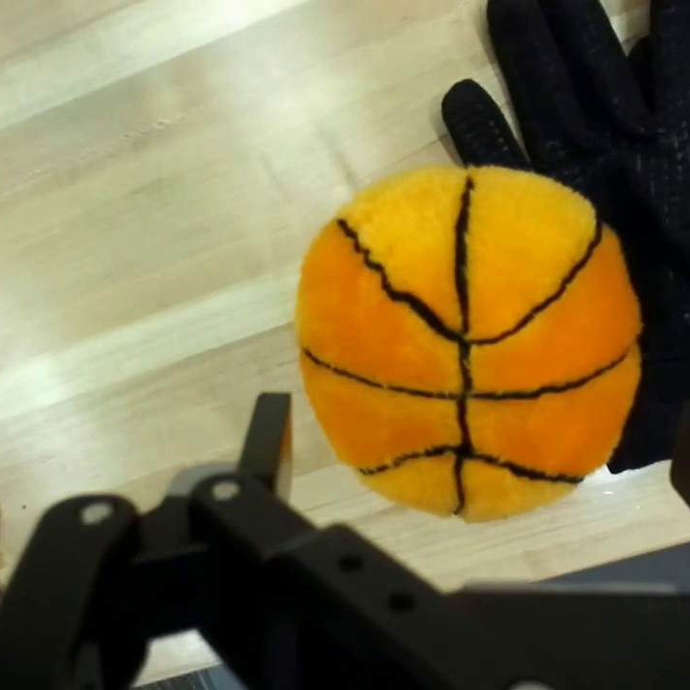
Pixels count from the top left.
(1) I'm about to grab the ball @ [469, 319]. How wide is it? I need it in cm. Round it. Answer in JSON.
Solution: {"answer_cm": 12}
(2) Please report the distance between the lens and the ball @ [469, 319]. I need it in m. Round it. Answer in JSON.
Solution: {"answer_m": 0.22}
